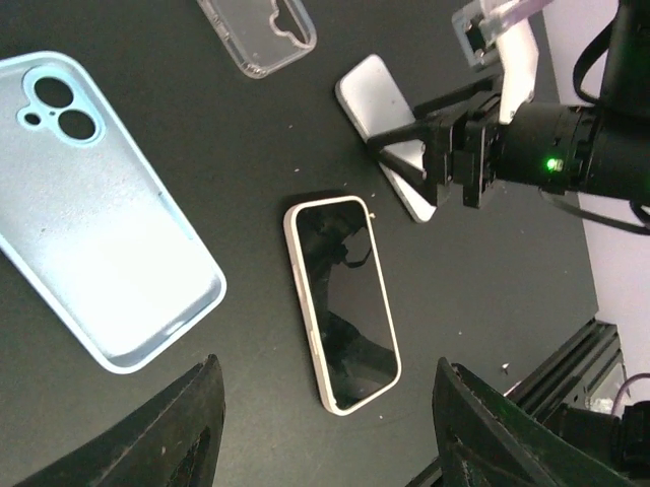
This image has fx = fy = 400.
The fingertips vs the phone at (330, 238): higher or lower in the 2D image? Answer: Lower.
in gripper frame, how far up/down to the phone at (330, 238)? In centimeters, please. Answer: 4.7 down
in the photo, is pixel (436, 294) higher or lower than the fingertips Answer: Higher.
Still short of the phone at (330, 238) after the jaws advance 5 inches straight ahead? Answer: Yes.
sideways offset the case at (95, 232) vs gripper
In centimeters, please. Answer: 11.8 to the left
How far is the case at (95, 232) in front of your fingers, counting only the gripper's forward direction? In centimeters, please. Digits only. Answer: 10.8
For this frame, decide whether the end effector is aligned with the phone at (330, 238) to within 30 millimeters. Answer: No.
